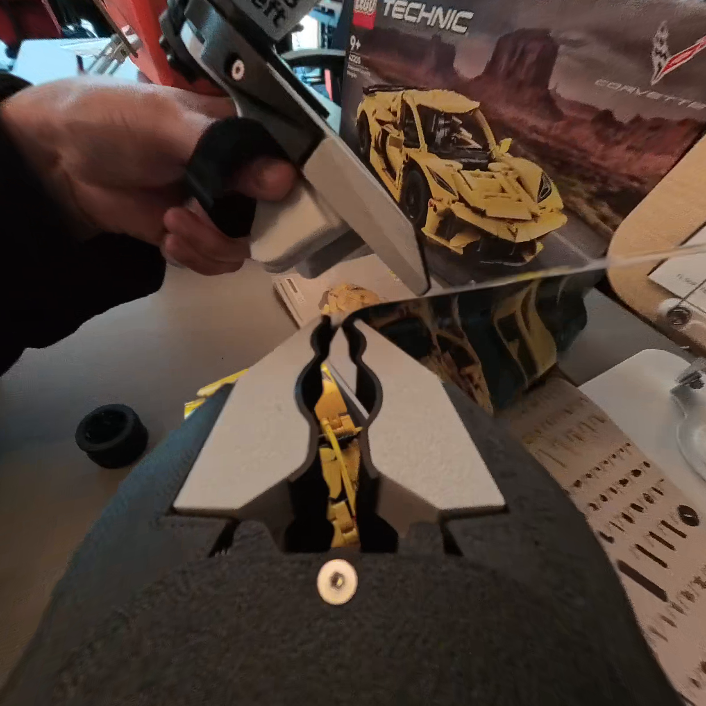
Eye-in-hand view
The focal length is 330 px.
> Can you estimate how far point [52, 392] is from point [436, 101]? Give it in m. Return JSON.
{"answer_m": 0.480}
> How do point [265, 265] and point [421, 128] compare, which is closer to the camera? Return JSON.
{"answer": "point [265, 265]"}
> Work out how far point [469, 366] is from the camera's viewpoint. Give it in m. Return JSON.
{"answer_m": 0.194}
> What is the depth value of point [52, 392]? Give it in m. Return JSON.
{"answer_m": 0.301}
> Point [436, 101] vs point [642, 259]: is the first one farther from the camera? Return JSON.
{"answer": true}
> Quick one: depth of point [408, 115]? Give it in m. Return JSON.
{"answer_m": 0.381}
